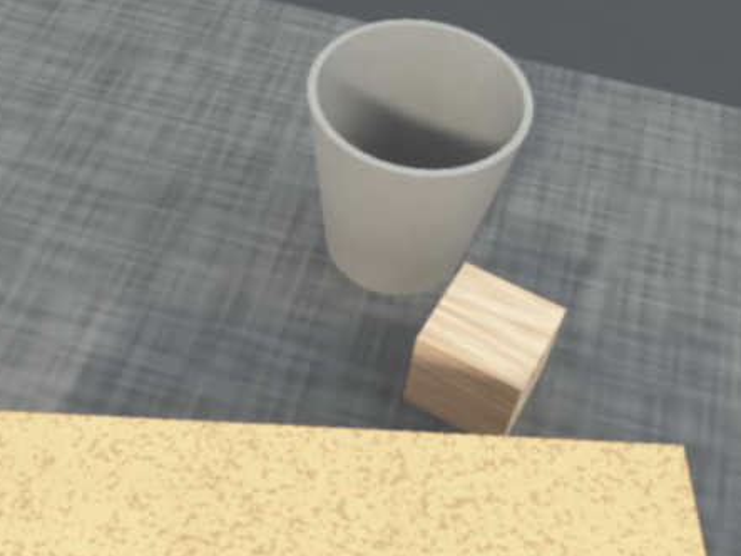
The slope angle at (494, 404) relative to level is 90°.
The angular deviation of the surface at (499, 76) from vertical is 9°.
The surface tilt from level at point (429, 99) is 81°.
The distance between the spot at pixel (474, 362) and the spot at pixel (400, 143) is 11.8 centimetres.
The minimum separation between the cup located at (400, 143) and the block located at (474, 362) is 1.2 centimetres.
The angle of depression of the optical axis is 52°.
